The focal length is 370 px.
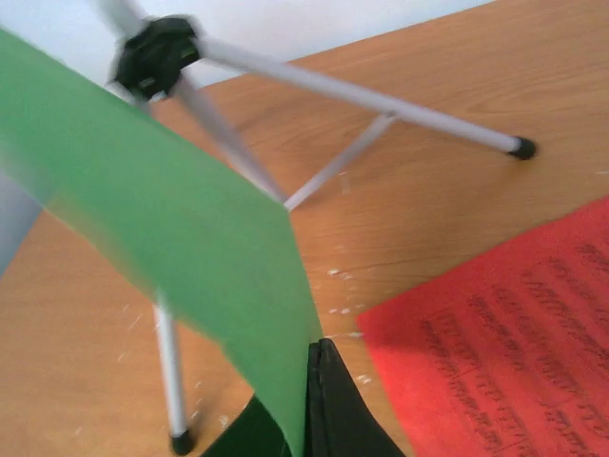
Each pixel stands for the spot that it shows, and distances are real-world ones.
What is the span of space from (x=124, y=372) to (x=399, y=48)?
0.541 m

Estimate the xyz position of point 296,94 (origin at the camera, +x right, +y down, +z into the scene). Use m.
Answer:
(-0.012, -0.198, 0.558)

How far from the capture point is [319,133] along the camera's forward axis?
0.491 m

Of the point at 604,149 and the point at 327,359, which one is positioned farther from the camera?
the point at 604,149

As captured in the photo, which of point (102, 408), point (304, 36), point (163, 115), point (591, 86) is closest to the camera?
point (591, 86)

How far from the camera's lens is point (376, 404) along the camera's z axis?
11.49 inches

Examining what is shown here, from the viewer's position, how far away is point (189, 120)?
2.126ft

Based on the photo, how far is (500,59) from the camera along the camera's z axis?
0.427 m

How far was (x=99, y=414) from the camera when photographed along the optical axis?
0.397 metres

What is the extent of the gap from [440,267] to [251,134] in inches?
13.52

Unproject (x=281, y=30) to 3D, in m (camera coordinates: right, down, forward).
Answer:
(-0.036, -0.309, 0.584)

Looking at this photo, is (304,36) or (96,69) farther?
(96,69)

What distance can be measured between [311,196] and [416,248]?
0.142 metres

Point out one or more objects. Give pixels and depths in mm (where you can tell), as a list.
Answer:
- green sheet (172, 248)
- red sheet (504, 353): 273 mm

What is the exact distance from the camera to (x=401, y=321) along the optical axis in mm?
317

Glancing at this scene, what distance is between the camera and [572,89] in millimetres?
368

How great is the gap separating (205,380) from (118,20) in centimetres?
31.0

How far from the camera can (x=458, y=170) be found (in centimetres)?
37.3
